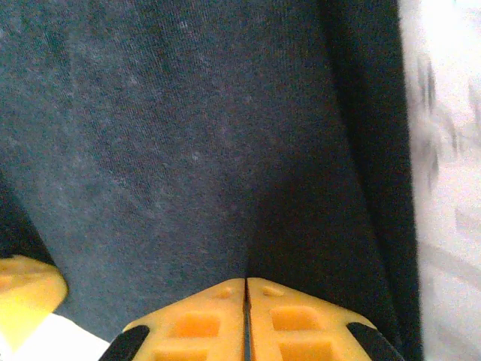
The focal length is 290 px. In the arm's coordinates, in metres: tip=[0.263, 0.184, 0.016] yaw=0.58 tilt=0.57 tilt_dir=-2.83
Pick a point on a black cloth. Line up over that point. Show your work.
Black cloth: at (177, 146)
Spot straight below the gripper: (253, 284)
Gap right in the image ≈ -0.024 m
Gap up in the image ≈ 0.045 m
Image right, in the arm's axes = (cos(yaw), sin(yaw)) = (cos(0.58), sin(0.58)) = (0.836, 0.548)
Image up, in the arm's axes = (-sin(yaw), cos(yaw)) = (-0.548, 0.836)
Move = gap right × image right + gap up × image up = -0.024 × (0.836, 0.548) + 0.045 × (-0.548, 0.836) = (-0.045, 0.024) m
Target = tip + move = (0.263, 0.184) + (-0.045, 0.024) = (0.218, 0.208) m
Distance to move = √((-0.045)² + 0.024²) = 0.051 m
Lined up to begin with (within 0.02 m)? 0.051 ≥ 0.02, so no
